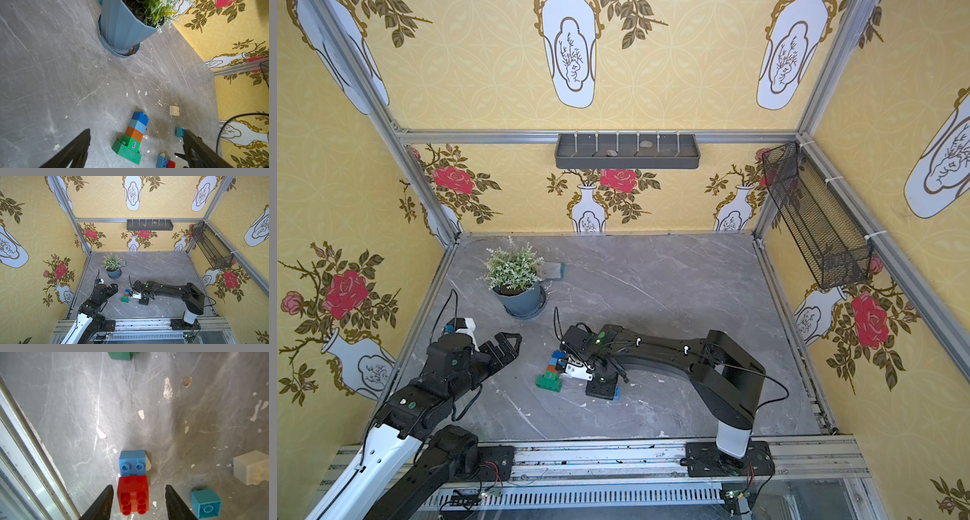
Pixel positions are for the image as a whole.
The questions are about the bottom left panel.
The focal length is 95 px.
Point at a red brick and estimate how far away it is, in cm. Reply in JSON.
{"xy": [133, 491], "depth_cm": 9.7}
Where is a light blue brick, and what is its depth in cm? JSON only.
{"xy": [132, 464], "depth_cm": 11.1}
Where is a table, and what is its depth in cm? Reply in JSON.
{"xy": [65, 410], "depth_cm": 10.7}
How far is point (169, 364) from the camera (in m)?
0.097
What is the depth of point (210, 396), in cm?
10.8
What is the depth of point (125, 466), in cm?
11.2
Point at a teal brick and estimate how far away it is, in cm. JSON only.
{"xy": [206, 503], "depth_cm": 13.3}
